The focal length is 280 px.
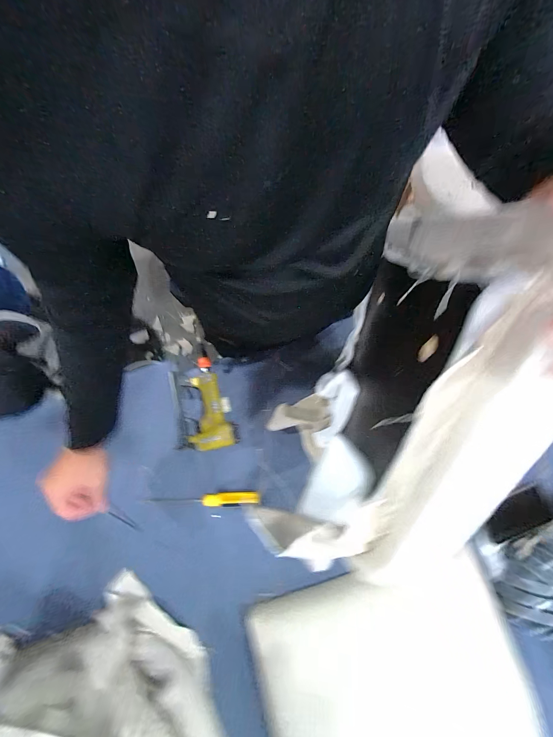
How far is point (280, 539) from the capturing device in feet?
1.185

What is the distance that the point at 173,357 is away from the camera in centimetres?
147.1

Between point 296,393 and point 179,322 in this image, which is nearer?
point 296,393

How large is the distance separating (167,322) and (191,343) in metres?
0.173

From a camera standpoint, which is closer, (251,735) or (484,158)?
(484,158)

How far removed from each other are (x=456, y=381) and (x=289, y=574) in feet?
1.862

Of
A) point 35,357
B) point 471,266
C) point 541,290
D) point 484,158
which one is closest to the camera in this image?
point 541,290

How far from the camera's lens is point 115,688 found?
39.8cm

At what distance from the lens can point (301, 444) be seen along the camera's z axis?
647mm

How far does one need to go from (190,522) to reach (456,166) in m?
0.756

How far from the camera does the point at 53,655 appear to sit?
20.15 inches

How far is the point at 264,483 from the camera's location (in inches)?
24.88

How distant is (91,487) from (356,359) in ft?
1.760

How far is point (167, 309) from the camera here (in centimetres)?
149.2

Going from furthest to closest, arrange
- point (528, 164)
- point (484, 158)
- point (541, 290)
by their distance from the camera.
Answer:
point (484, 158) → point (528, 164) → point (541, 290)

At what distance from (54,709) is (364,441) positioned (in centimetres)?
57.1

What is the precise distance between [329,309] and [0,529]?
3.524ft

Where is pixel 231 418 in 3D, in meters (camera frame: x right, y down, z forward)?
(-0.105, 0.117, 0.661)

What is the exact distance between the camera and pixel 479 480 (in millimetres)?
227

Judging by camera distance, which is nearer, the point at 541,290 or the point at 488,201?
the point at 541,290

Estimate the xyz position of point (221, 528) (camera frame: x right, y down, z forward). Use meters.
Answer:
(-0.122, 0.354, 0.627)

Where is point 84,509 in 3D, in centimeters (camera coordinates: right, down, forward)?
(-33.0, 24.3, 48.6)

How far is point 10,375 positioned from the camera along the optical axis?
1002 millimetres
